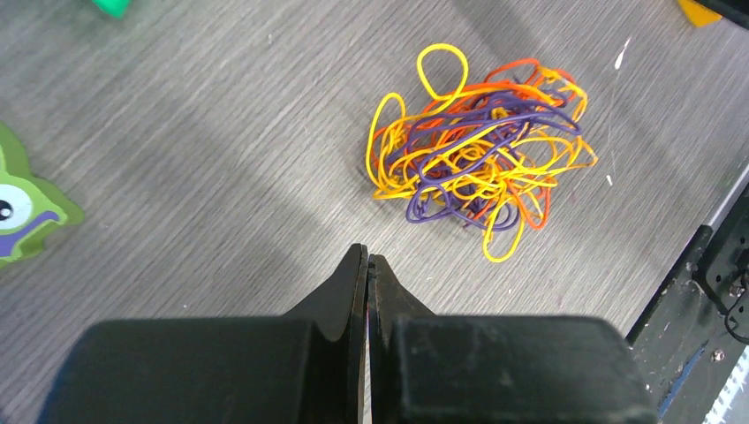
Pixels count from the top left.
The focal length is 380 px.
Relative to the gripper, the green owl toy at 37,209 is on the left.
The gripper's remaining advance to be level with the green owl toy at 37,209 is 1.6 centimeters.
